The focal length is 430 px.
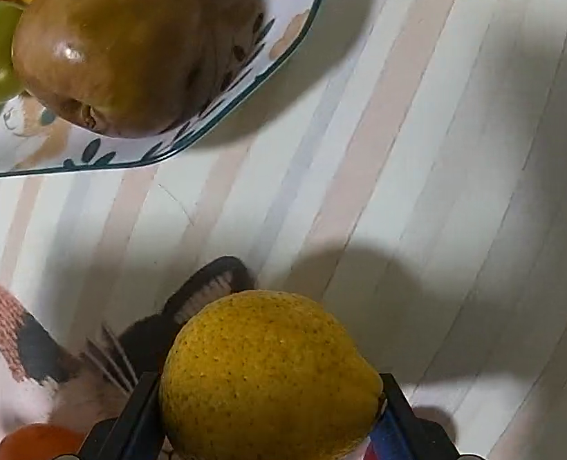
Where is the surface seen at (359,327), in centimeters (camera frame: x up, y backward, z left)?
(-3.0, -12.7, -2.4)

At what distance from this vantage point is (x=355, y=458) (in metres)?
0.124

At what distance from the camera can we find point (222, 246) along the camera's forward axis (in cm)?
14.2

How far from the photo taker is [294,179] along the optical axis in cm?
13.6

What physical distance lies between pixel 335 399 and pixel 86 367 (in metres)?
0.119

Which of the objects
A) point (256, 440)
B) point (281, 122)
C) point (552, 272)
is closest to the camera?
point (256, 440)

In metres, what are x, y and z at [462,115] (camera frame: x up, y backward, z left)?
(0.037, -0.122, -0.056)

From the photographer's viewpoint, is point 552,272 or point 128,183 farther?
point 128,183

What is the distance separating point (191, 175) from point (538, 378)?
5.26 inches

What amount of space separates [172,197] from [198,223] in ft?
0.047

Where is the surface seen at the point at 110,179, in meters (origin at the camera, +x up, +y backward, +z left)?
(0.021, -0.157, 0.067)

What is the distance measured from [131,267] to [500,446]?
14.4 cm

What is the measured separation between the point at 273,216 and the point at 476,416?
0.299ft

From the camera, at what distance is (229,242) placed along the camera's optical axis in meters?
0.141

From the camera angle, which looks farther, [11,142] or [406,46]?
[11,142]

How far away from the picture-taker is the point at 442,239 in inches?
4.80

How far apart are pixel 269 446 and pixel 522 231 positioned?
0.309 ft

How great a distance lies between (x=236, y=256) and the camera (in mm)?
140

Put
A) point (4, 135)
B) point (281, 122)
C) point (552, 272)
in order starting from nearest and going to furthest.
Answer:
point (552, 272) < point (281, 122) < point (4, 135)

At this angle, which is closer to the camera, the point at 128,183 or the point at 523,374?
the point at 523,374

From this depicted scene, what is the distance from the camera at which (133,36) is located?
96 mm

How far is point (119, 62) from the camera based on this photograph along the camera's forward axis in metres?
0.097

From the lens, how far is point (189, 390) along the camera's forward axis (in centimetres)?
8.7
